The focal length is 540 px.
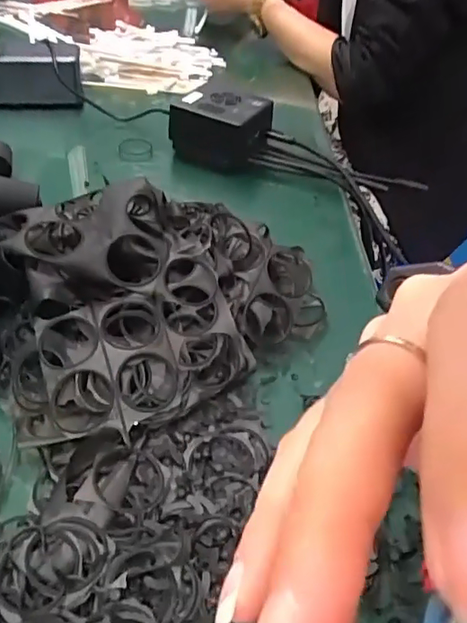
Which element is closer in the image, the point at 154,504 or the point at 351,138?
the point at 154,504

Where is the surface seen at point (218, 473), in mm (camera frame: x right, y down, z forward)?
(-8, 81, 275)

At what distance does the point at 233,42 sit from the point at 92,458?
88.2 cm

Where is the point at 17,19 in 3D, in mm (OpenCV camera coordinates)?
(-306, -414, 752)

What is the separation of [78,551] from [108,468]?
0.136 feet

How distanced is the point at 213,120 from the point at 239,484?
1.098 ft

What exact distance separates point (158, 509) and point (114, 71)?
1.782 feet

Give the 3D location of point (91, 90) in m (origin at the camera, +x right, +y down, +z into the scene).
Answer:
(-0.163, -0.253, 0.612)

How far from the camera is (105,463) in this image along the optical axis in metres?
0.270

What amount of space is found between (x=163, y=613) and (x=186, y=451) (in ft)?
0.253

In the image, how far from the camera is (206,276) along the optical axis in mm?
333

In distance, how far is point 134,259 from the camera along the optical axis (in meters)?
0.336

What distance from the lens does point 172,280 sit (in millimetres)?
331

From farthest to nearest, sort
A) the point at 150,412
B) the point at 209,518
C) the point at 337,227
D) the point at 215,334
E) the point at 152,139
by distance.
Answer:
the point at 152,139 → the point at 337,227 → the point at 215,334 → the point at 150,412 → the point at 209,518

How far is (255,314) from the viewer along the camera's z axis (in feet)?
1.110

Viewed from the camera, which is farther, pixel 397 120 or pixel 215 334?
pixel 397 120

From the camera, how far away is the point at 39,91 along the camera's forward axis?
55.5 cm

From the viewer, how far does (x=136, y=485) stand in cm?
26.8

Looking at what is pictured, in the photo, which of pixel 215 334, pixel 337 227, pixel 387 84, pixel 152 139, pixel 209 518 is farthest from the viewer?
pixel 387 84

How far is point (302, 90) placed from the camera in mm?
754

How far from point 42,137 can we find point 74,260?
335 millimetres

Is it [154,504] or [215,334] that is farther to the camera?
[215,334]

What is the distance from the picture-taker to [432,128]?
0.765 m
